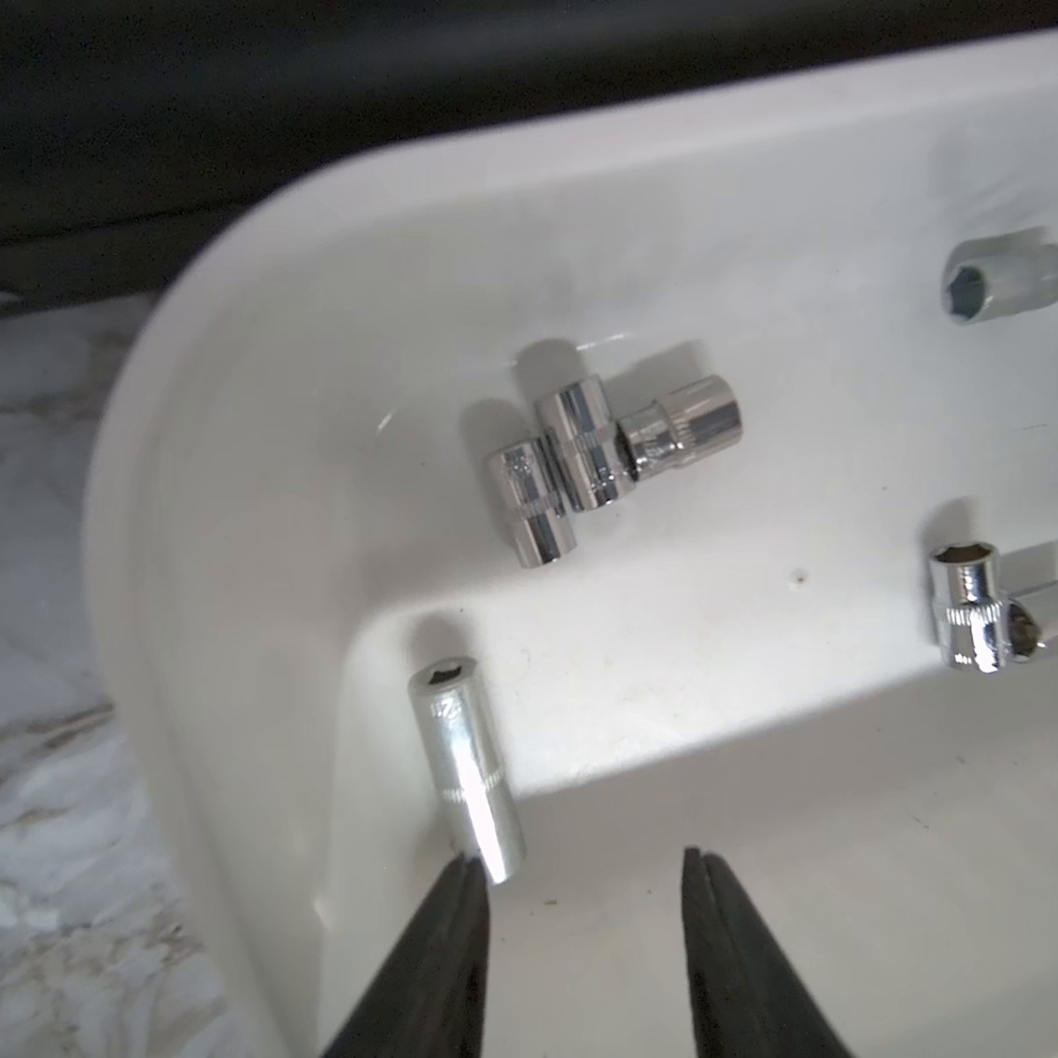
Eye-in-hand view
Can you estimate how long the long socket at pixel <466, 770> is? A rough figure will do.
5 cm.

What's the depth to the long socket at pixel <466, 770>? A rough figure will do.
14 cm.

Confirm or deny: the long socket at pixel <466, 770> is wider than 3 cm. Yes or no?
No.

